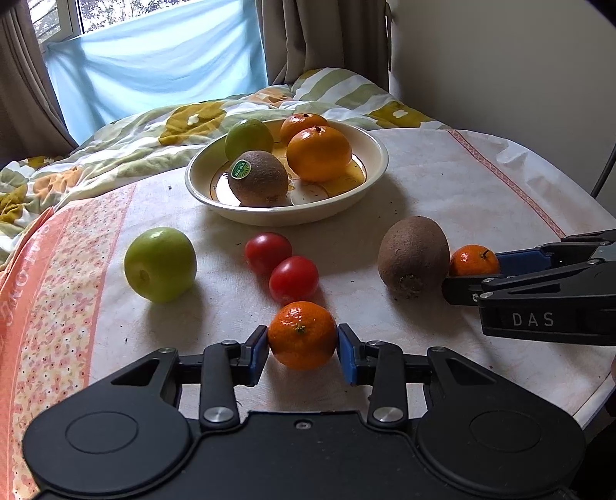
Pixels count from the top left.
[request] Compute the depth of the cream bowl at 369,142 in camera coordinates. Tell me briefly.
[reply] Looks like 0.283 metres.
[request] Which of the green fruit at 249,137 and the small mandarin at 302,334 is at the front, depth-wise? Tell me briefly.
[reply] It looks like the small mandarin is nearer.
[request] If I'm looking through this camera, how far away is the flowered quilt at 134,139? Tell me briefly.
[reply] I'd say 0.859 metres.
[request] Estimate the distance between the camera and the green apple at 159,264. Tell me briefly.
[reply] About 0.173 metres.
[request] does the kiwi at 258,177 sit further than 0.1 metres away from the lens
Reply YES or NO.
[reply] YES.
[request] Which one is closer up, the spot at 275,162 or the spot at 351,92? Tell me briefly.
[reply] The spot at 275,162 is nearer the lens.
